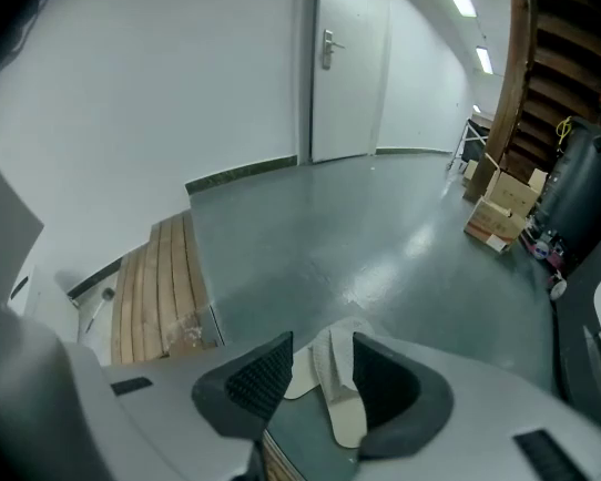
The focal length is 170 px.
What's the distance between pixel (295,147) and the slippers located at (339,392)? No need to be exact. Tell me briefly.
My estimate is 1543 mm.
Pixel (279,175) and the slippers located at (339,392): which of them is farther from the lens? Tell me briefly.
Pixel (279,175) is deeper.
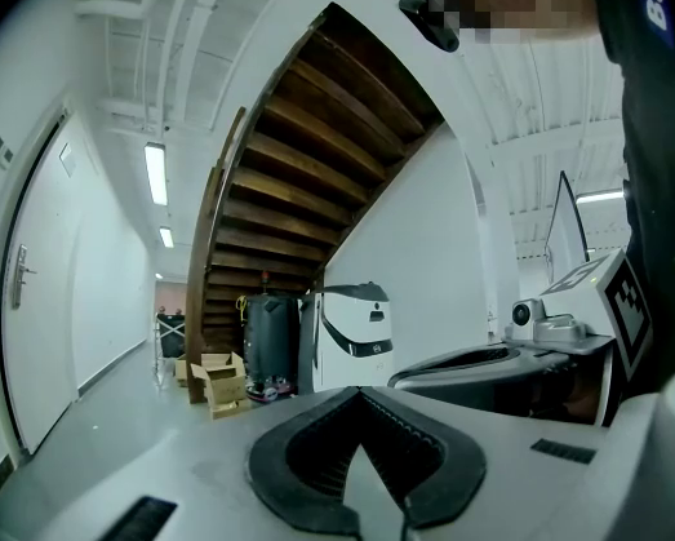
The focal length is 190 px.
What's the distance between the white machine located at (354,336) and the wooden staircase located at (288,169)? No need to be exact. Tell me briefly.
My estimate is 1296 mm.
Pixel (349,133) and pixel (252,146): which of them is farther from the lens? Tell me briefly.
Pixel (349,133) is deeper.
